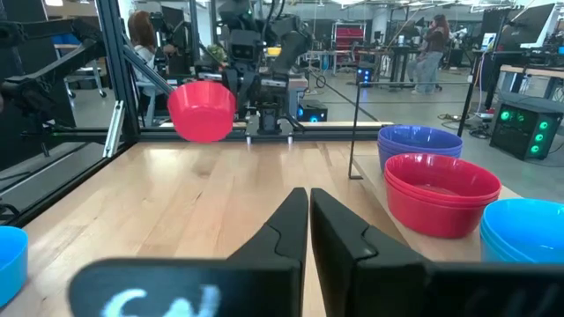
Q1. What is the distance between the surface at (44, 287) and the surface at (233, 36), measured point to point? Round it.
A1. 47 cm

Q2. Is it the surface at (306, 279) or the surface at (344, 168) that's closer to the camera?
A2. the surface at (306, 279)

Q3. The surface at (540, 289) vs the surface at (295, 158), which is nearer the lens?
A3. the surface at (540, 289)

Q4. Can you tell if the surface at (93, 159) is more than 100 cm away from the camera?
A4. no

